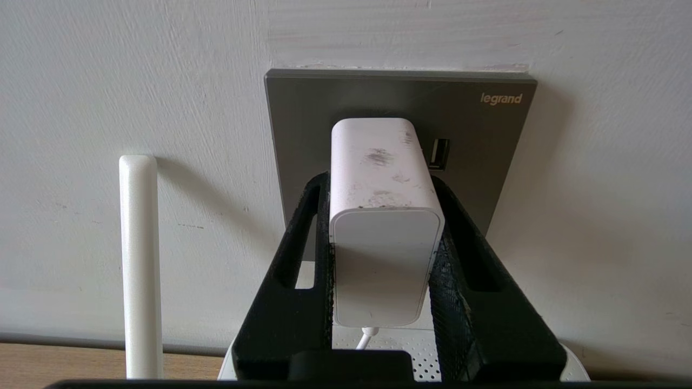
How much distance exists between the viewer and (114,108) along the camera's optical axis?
138 millimetres

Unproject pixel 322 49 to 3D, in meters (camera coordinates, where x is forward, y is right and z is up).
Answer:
(0.116, -0.008, 0.050)

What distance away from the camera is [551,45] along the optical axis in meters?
0.11

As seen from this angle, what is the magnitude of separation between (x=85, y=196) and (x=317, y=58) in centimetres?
13.6

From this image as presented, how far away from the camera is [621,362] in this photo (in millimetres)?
218

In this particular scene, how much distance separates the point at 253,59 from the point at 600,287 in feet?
0.65

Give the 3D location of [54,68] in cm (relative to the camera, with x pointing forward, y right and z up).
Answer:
(13.1, -10.9, 4.9)

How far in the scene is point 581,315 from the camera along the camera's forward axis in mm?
193

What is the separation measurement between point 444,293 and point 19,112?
0.18m

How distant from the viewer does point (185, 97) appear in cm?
13.2

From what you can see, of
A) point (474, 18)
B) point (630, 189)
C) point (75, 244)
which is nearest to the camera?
point (474, 18)

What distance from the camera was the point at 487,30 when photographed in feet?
0.35

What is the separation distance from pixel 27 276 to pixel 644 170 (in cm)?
32.8

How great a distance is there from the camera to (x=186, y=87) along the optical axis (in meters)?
0.13

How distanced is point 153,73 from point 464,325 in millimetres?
132

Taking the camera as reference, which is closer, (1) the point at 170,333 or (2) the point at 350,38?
(2) the point at 350,38

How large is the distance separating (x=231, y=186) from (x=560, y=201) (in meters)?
0.14

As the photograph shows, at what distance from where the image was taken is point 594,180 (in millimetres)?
139

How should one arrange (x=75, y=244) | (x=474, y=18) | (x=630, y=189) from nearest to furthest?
(x=474, y=18) → (x=630, y=189) → (x=75, y=244)

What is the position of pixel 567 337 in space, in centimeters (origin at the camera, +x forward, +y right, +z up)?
(20.6, 13.3, -8.2)

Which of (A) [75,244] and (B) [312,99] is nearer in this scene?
(B) [312,99]

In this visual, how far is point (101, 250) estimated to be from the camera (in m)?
0.19

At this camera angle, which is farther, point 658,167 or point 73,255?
point 73,255
